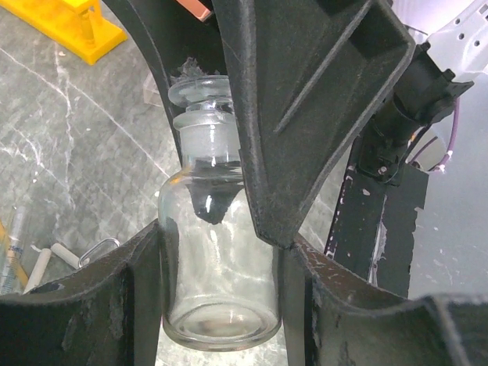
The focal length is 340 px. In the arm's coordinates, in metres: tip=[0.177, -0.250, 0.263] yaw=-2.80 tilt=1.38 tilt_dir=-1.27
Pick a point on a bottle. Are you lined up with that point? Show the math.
Bottle: pixel (219, 263)
Where the gripper would land, going straight down: (226, 229)
Gap right in the image ≈ -0.006 m
Gap up in the image ≈ -0.024 m
Image right, in the arm's axes = (cos(yaw), sin(yaw)) = (cos(-2.80), sin(-2.80)) = (-0.942, -0.335)
Image up, in the arm's axes = (-sin(yaw), cos(yaw)) = (0.335, -0.942)
Move = gap right * image right + gap up * image up = -0.006 * (-0.942, -0.335) + (-0.024) * (0.335, -0.942) = (-0.002, 0.025) m
Target = tip + move = (0.177, -0.250) + (-0.002, 0.025) = (0.175, -0.225) m
Distance to move = sqrt((-0.002)^2 + 0.025^2) = 0.025 m
Lined up (within 0.02 m)? 0.025 >= 0.02, so no
